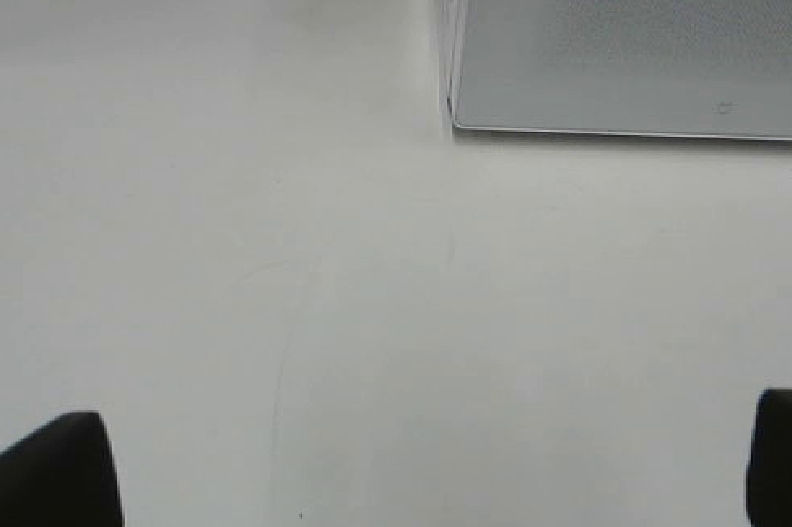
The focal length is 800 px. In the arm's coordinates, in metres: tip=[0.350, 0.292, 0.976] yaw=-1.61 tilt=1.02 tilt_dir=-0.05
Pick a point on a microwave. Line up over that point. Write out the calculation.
Microwave: at (698, 26)
Where the gripper would land: below the picture
Offset right in the picture: about 0.165 m
Offset up in the picture: about 0.365 m
Picture right, in the arm's axes = (cos(yaw), sin(yaw)) = (cos(-1.61), sin(-1.61)) = (-0.039, -0.999)
Picture up, in the arm's axes = (-sin(yaw), cos(yaw)) = (0.999, -0.039)
Move = offset right * picture right + offset up * picture up = 0.165 * (-0.039, -0.999) + 0.365 * (0.999, -0.039) = (0.358, -0.179) m
Goal = tip + move = (0.350, 0.292) + (0.358, -0.179) = (0.708, 0.113) m
Length of the move = sqrt(0.358^2 + (-0.179)^2) = 0.400 m
Already lined up (within 0.02 m)? 0.400 >= 0.02, so no
